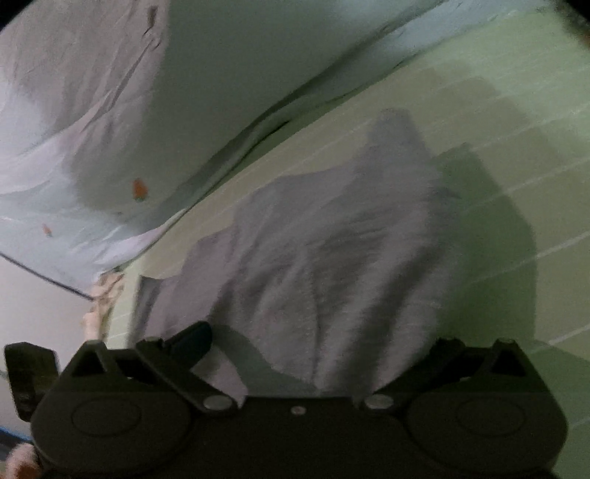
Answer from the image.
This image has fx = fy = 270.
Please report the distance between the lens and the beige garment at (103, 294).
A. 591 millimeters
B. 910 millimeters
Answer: A.
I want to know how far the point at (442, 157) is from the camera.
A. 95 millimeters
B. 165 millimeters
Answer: B.
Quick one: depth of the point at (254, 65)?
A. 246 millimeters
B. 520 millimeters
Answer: A.
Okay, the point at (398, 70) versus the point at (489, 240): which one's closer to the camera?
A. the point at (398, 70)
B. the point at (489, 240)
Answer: B.
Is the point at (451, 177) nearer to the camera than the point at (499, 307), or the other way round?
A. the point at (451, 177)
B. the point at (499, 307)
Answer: B.
